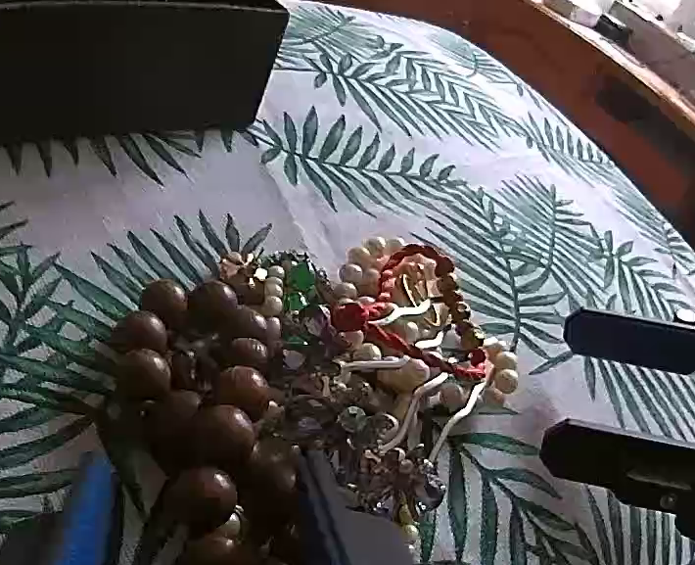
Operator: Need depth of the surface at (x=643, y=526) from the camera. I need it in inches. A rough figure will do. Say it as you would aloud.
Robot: seven inches
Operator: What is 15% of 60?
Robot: 15% of 60 is 9.
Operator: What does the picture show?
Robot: A pile of beaded jewelry lies on a white cloth with a green leaf pattern, with dark gripper parts at the edges of the view.
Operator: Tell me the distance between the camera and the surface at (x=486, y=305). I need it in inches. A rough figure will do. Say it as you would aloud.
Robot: nine inches
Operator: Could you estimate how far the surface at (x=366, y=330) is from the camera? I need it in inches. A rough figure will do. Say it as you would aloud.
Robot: six inches
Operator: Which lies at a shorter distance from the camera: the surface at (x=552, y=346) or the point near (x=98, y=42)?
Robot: the point near (x=98, y=42)
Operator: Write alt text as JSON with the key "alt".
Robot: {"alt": "Tangled beaded necklaces and bracelets on a leaf-print cloth, seen from a gripper camera"}
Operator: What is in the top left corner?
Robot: A black box-like object
